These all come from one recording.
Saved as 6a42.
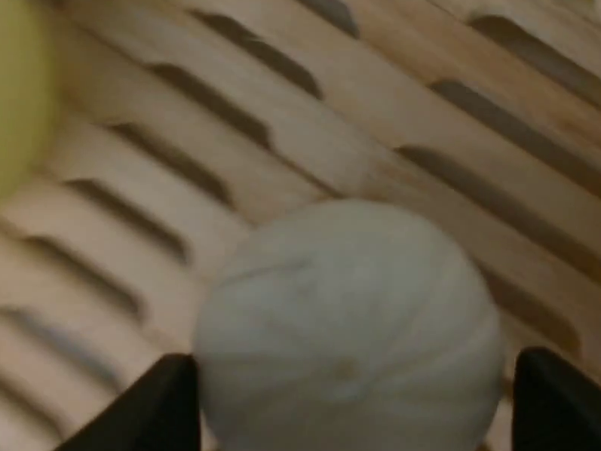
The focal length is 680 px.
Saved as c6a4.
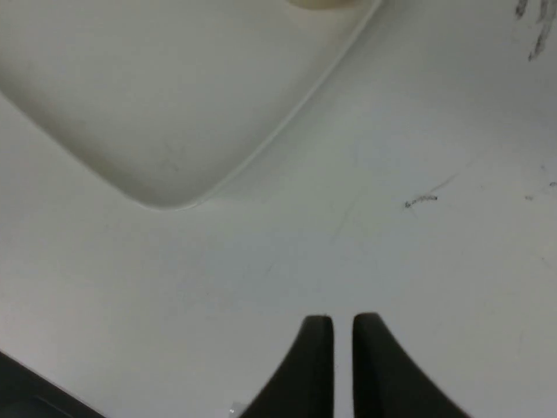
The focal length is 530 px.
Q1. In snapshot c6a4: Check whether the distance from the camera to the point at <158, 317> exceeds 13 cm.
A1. yes

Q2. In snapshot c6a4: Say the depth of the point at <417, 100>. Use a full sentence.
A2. From the lens, the point at <417, 100> is about 26.4 cm away.

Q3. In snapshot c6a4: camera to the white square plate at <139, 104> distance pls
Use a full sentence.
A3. Relative to the camera, the white square plate at <139, 104> sits at a depth of 29.3 cm.

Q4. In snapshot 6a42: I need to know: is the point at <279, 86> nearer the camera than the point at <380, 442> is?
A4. no

